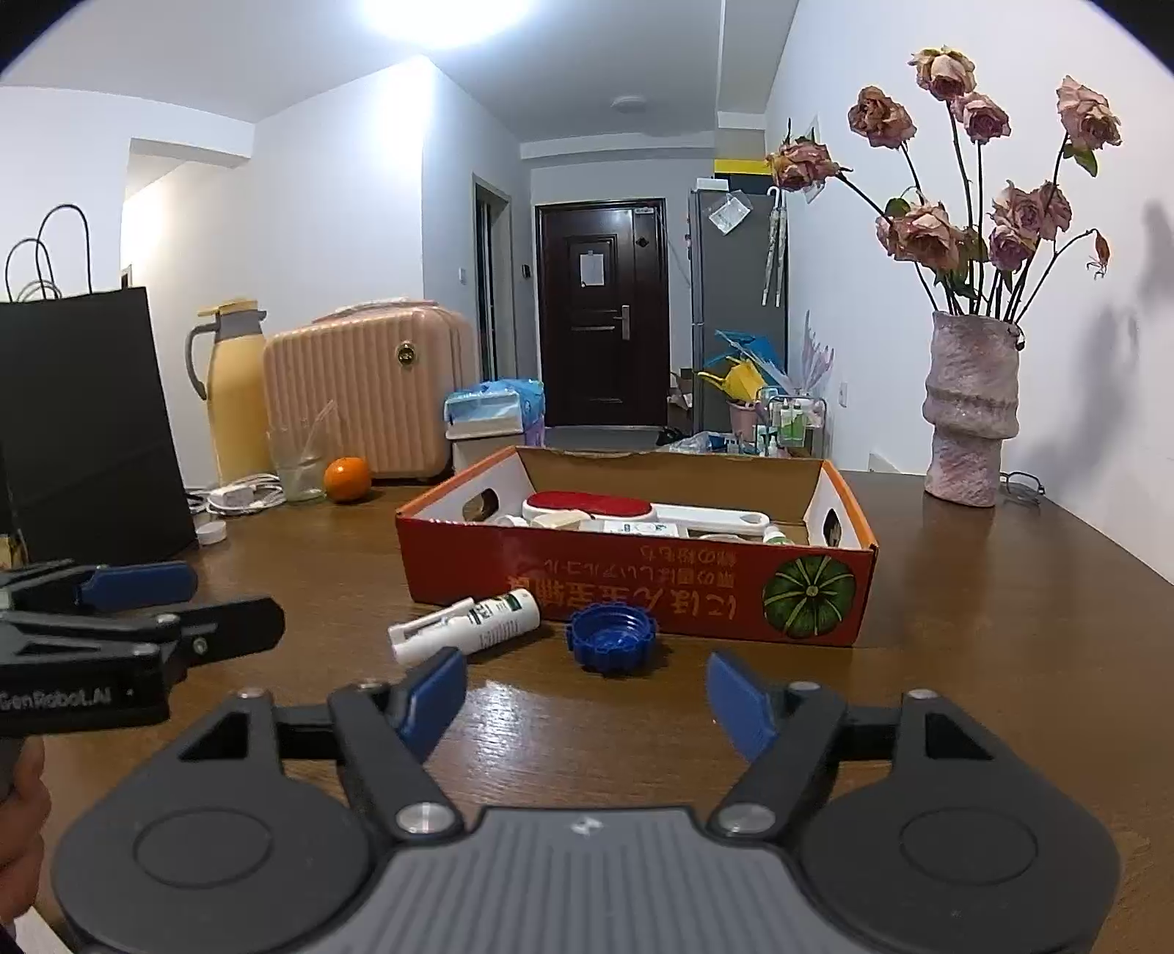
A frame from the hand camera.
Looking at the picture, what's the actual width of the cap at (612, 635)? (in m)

It measures about 0.052 meters.

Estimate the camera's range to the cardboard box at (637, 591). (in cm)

Approximately 34.4 centimeters.

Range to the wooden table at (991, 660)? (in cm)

About 28.4 centimeters.

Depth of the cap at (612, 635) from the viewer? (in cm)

It's 32.7 centimeters away.

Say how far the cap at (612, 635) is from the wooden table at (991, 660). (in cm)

My estimate is 25.9 centimeters.

